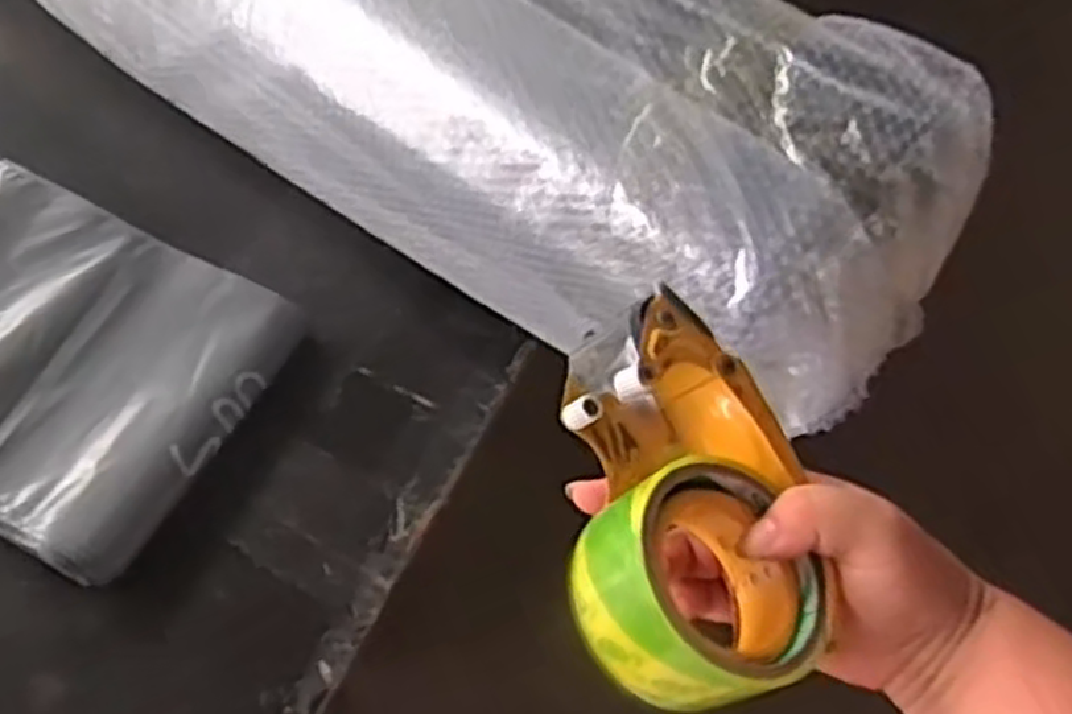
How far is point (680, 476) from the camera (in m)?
0.388
